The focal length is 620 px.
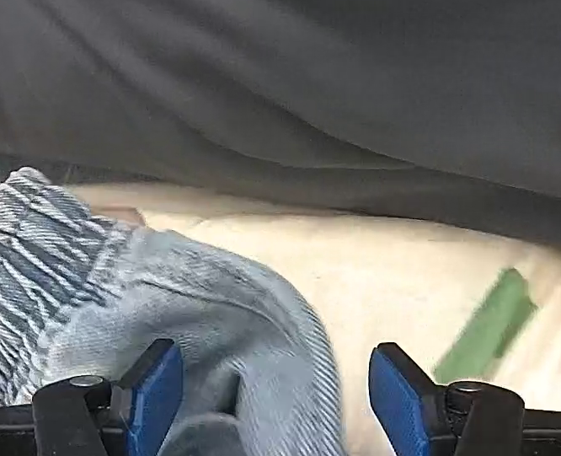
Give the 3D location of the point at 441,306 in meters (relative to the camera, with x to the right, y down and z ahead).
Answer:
(0.072, 0.035, 0.272)

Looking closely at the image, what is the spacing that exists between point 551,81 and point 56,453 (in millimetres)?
156

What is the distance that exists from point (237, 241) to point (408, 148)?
11.6 centimetres

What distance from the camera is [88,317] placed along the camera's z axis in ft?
0.48

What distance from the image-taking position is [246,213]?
307 millimetres

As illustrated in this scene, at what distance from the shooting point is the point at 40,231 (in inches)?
5.99

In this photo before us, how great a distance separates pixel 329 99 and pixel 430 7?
55mm

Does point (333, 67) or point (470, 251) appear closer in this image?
point (333, 67)

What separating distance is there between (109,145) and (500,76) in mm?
180

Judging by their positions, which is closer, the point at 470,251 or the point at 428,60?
the point at 428,60

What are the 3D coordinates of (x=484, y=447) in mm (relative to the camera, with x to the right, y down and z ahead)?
(27, 29, 76)

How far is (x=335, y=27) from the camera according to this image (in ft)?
0.61

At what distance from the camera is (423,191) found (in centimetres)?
23.2

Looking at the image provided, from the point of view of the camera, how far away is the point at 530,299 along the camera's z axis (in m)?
0.26

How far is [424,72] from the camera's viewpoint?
18.4cm

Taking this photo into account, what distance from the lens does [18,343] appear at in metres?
0.14

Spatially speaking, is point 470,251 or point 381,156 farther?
point 470,251

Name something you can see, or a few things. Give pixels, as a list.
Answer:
- shorts [259,352]
